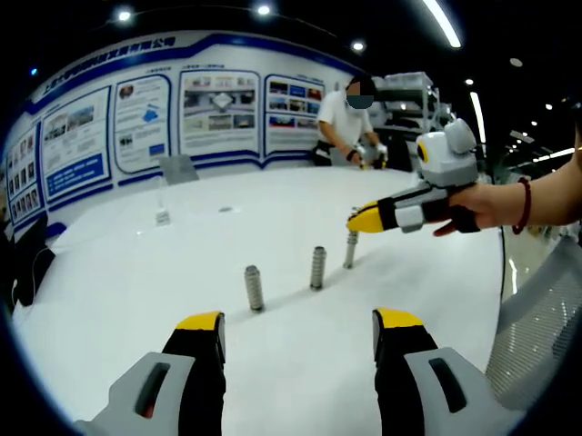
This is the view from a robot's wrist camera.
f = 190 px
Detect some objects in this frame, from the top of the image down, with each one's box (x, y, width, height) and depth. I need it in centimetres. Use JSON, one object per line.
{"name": "blue white poster", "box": [179, 70, 80, 85], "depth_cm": 174.4}
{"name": "blue white poster", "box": [265, 74, 59, 81], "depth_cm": 219.9}
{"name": "black chair", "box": [377, 130, 36, 43], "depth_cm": 205.9}

